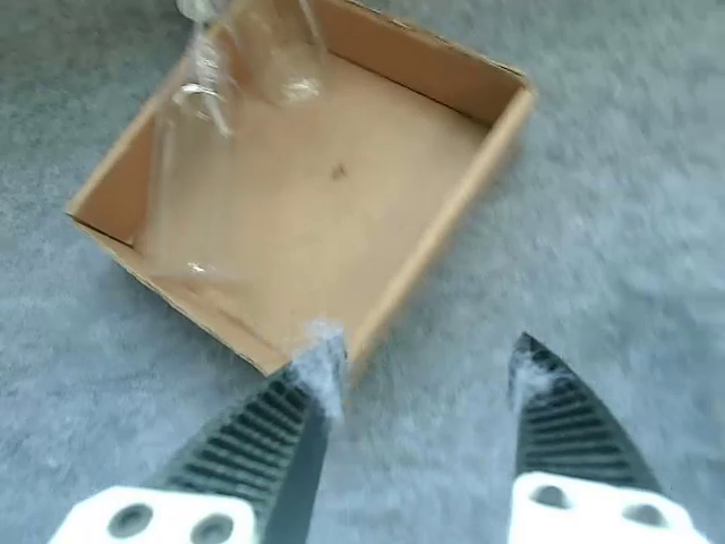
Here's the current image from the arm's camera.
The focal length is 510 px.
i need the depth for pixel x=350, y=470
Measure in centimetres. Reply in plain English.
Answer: 22.1 centimetres, roughly.
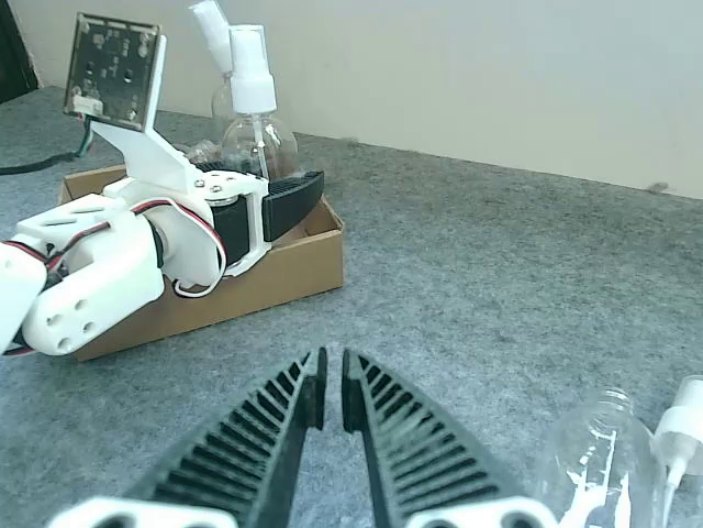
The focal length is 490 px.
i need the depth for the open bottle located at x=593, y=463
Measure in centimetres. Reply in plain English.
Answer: 21.0 centimetres, roughly.
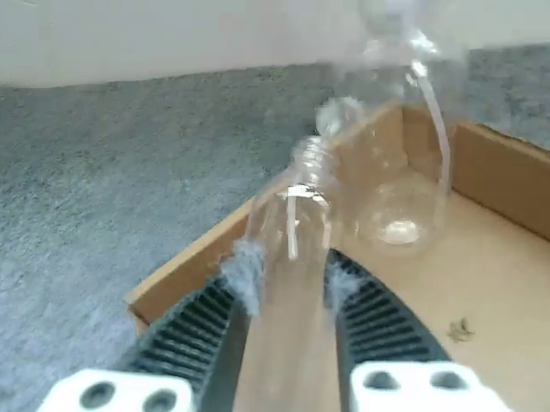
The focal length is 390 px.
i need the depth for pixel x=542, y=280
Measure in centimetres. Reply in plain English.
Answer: 14.8 centimetres, roughly.
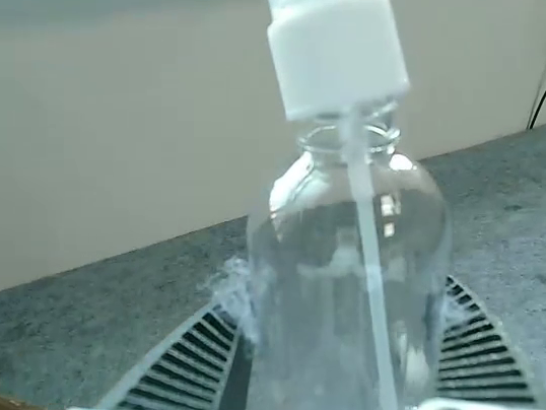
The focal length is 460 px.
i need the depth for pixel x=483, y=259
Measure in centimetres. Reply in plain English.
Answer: 38.0 centimetres, roughly.
